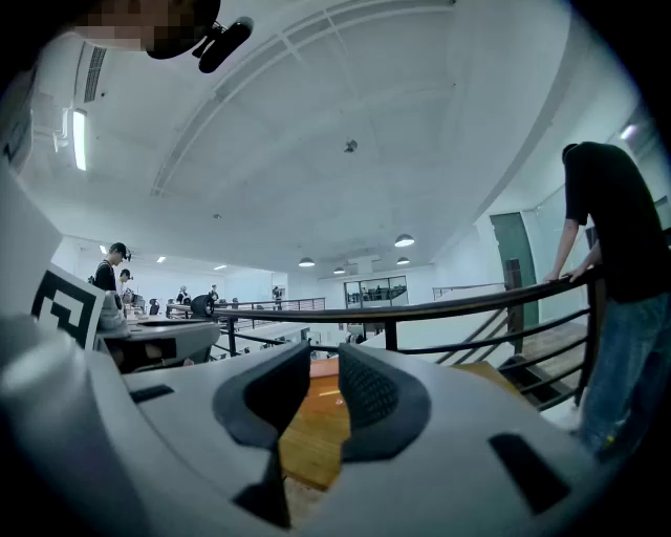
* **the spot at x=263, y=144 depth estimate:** 1.91 m
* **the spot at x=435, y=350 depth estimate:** 0.62 m
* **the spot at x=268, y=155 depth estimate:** 2.12 m
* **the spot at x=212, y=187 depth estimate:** 2.37 m
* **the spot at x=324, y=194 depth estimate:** 3.09 m
